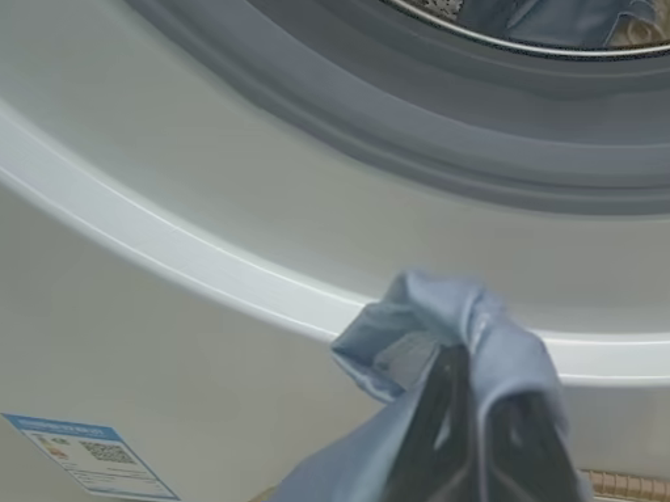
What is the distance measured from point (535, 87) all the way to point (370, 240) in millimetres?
83

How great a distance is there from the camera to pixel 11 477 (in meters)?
0.482

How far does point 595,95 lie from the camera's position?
0.677ft

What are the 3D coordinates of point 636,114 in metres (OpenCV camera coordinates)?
(0.101, -0.047, 0.205)

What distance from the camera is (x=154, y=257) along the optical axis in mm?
254

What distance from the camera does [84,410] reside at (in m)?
0.351

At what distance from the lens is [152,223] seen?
0.256 metres

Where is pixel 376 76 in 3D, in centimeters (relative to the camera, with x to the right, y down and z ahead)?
(1.4, -5.7, 21.3)

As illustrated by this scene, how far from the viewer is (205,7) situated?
20.2 centimetres

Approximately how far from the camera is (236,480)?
0.385m

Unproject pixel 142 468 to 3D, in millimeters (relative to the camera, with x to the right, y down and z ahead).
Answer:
(-109, 126, 394)

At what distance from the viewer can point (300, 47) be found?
0.685ft

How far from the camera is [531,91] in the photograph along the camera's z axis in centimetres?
21.1

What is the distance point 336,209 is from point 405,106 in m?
0.047
